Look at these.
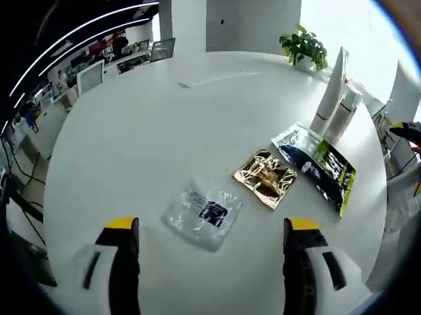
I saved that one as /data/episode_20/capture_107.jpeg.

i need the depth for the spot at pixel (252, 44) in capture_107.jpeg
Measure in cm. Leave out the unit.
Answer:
198.0
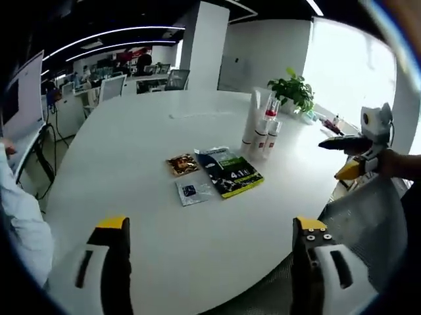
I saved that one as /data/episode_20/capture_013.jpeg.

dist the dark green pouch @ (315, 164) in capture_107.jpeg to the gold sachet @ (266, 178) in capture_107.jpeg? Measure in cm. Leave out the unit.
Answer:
8.9
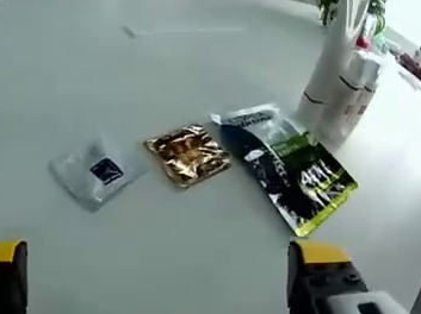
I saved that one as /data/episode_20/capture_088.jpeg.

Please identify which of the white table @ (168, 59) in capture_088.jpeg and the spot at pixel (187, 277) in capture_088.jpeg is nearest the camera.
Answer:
spot at pixel (187, 277) in capture_088.jpeg
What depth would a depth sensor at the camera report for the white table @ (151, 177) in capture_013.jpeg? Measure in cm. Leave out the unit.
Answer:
27.3
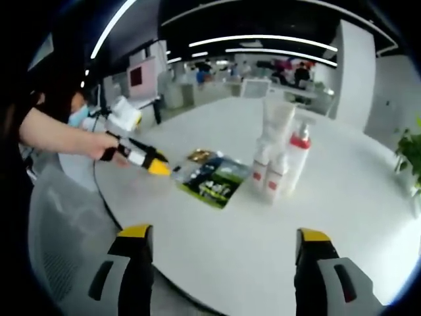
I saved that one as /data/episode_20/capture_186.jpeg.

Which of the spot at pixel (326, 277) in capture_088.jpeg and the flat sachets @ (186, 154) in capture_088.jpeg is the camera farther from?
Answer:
flat sachets @ (186, 154) in capture_088.jpeg
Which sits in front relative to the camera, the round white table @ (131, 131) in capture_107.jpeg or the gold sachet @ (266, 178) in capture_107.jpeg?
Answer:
gold sachet
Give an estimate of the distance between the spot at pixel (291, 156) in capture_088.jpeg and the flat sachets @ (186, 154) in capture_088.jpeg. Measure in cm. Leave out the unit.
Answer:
11.3
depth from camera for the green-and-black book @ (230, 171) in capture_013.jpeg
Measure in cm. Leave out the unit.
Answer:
31.5
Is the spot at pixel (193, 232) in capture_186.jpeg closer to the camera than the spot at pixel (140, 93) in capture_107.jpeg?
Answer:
yep
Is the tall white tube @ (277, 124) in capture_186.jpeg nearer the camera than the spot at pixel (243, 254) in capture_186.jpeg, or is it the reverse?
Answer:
spot at pixel (243, 254) in capture_186.jpeg
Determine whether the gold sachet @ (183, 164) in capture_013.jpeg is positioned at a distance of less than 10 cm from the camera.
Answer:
nope
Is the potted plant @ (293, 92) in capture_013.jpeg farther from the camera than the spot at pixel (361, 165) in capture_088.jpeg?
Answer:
yep
